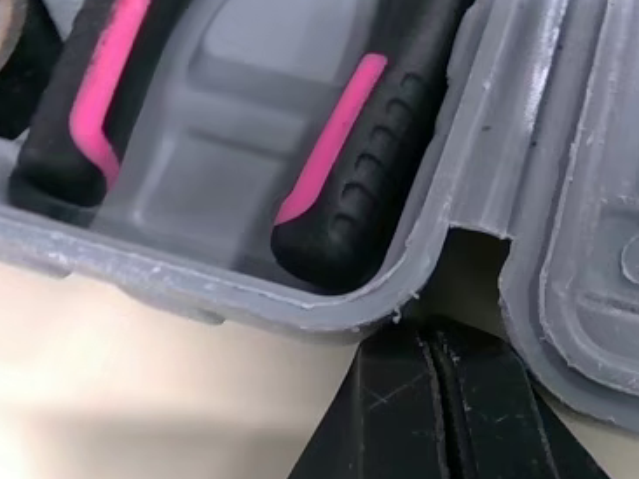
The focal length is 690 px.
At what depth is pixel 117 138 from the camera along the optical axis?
4.03 inches

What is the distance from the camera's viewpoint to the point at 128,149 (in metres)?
0.107

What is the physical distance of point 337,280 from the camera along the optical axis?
0.087 meters

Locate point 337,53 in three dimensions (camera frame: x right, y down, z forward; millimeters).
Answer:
(3, -28, 107)

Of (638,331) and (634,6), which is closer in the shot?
(638,331)

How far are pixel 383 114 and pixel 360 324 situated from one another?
0.094ft

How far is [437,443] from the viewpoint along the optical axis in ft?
0.208

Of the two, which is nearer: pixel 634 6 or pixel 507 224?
pixel 507 224

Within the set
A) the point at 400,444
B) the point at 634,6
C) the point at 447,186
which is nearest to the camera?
the point at 400,444

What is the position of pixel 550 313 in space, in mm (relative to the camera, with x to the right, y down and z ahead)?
(26, 8, 76)

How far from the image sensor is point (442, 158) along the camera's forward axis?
0.281ft

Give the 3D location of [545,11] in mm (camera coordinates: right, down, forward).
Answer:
(30, -30, 92)

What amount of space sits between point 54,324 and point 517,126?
0.236ft

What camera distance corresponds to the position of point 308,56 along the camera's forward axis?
0.354 ft

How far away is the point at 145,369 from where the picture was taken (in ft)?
0.331

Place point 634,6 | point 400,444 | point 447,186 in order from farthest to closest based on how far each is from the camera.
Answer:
point 634,6
point 447,186
point 400,444

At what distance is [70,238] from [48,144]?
15mm

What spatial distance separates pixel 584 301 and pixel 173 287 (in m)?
0.050

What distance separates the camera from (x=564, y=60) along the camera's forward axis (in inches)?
3.55

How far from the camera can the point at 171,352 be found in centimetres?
10.1

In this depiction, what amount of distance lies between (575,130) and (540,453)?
0.043 m

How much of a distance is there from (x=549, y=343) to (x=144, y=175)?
6.4cm

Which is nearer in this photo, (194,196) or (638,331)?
(638,331)
